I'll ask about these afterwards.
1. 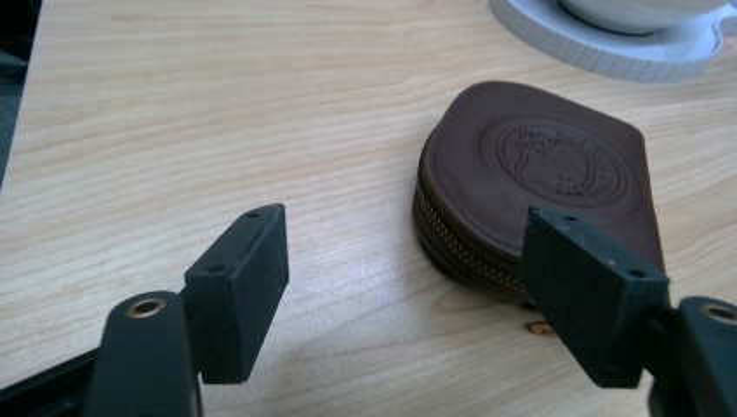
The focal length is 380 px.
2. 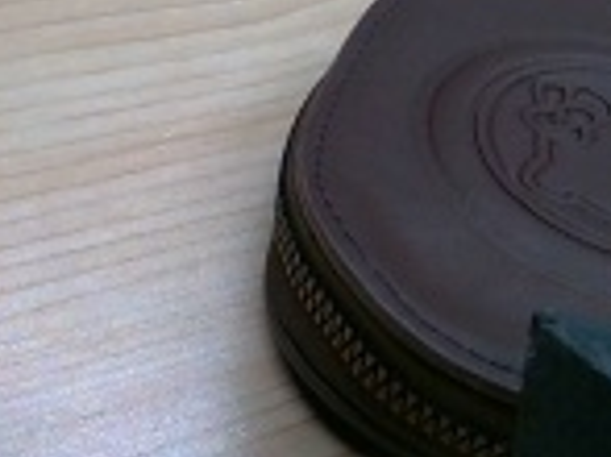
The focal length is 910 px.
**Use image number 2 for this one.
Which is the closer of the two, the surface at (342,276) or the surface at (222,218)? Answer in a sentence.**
Between the surface at (342,276) and the surface at (222,218), the one that comes first in depth is the surface at (342,276).

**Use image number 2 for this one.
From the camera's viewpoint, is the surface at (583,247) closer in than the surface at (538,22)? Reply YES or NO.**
YES

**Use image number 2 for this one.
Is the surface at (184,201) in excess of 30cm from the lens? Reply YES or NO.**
NO

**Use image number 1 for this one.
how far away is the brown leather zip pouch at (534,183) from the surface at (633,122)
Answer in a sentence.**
The surface at (633,122) and the brown leather zip pouch at (534,183) sit about 13.5cm from each other.

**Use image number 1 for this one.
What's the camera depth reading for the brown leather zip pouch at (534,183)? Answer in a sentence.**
Relative to the camera, the brown leather zip pouch at (534,183) sits at a depth of 13.6cm.

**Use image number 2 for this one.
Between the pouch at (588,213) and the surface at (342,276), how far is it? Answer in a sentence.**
The estimated distance from the pouch at (588,213) to the surface at (342,276) is 4.0cm.

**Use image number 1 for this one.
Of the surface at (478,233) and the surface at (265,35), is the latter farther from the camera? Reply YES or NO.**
YES

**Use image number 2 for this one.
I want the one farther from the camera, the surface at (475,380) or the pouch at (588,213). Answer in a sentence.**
Of the pair the surface at (475,380) and the pouch at (588,213), the one farther out is the pouch at (588,213).

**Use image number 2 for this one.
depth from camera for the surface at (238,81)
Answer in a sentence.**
The estimated depth of the surface at (238,81) from the camera is 19.1cm.

